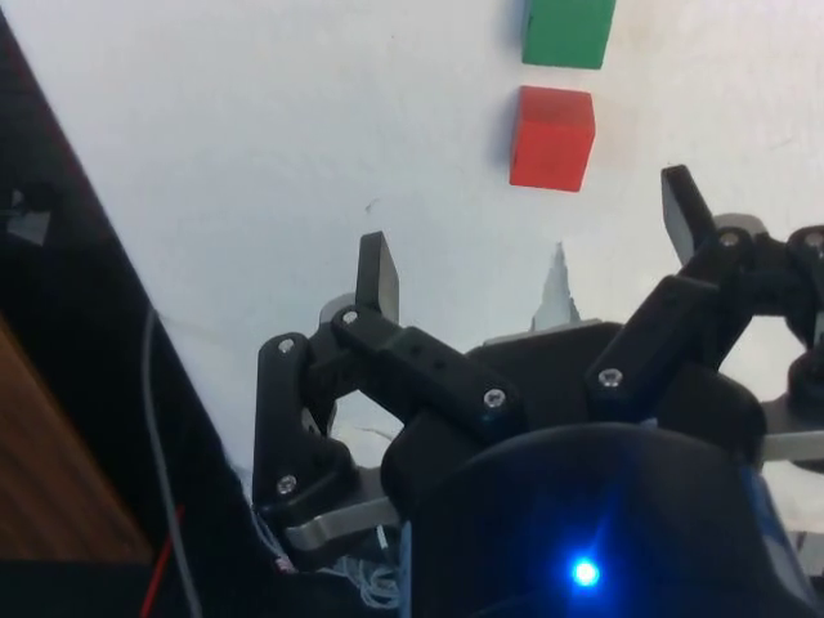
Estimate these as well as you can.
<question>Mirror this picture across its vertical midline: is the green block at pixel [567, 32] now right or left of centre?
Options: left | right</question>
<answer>left</answer>
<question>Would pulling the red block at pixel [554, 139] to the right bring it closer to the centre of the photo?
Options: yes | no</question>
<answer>no</answer>
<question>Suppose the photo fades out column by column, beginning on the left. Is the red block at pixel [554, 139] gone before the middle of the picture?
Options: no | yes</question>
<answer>no</answer>
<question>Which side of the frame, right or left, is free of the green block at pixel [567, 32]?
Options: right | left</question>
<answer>left</answer>
